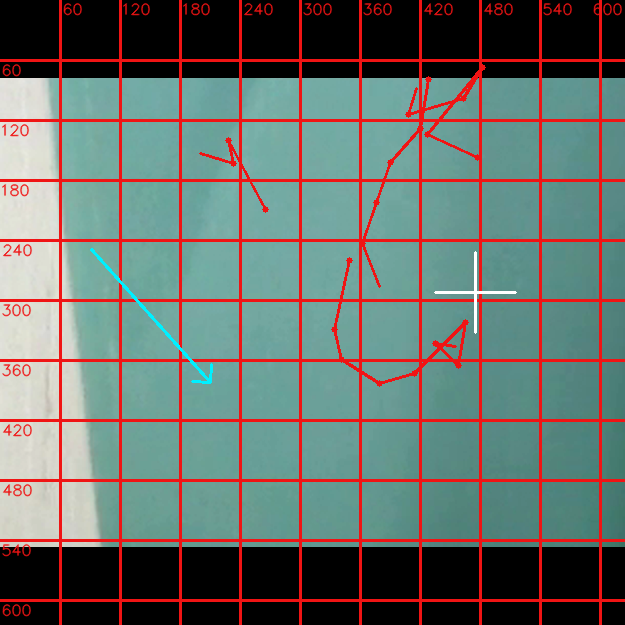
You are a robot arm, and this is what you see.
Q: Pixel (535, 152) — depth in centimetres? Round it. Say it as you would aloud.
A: fifteen centimetres
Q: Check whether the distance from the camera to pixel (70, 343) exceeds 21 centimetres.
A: no
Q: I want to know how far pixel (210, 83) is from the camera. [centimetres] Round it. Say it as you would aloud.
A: fourteen centimetres
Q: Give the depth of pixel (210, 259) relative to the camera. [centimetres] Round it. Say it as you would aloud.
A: fourteen centimetres
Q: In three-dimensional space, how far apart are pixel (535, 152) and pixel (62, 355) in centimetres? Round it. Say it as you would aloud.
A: ten centimetres
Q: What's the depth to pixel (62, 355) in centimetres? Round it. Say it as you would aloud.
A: sixteen centimetres
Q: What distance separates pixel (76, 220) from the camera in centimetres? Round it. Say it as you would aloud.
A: fifteen centimetres
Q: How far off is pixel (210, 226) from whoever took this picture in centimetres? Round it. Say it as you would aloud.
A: fourteen centimetres
